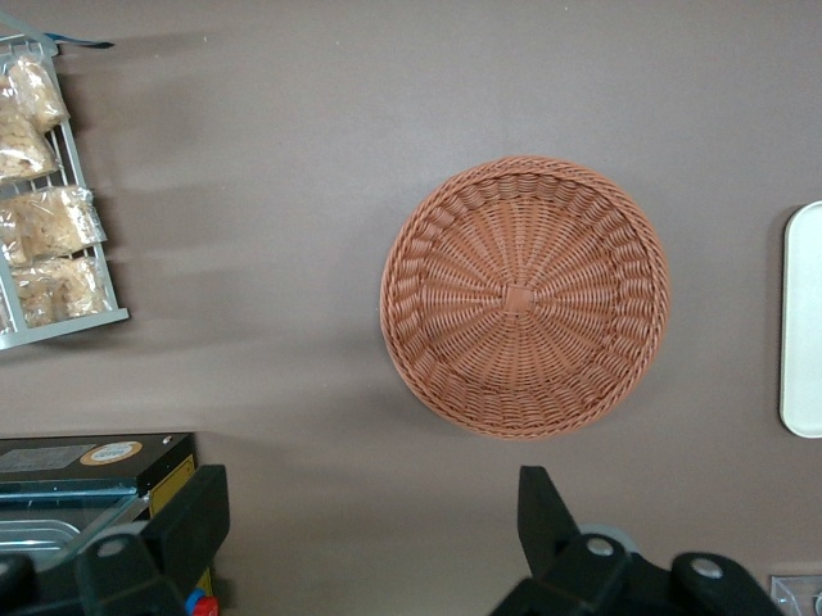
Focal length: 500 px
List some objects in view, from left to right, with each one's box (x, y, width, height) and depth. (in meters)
- clear plastic food package: [0, 185, 105, 74], 0.533 m
- black and yellow box: [0, 432, 198, 139], 0.494 m
- clear plastic food package: [0, 201, 28, 66], 0.516 m
- gray plastic crate: [0, 12, 128, 338], 0.522 m
- clear plastic container: [0, 494, 144, 76], 0.464 m
- clear plastic food package: [8, 54, 61, 79], 0.515 m
- clear plastic food package: [12, 263, 46, 64], 0.531 m
- clear plastic food package: [54, 257, 58, 63], 0.548 m
- round wicker basket: [380, 157, 289, 282], 0.550 m

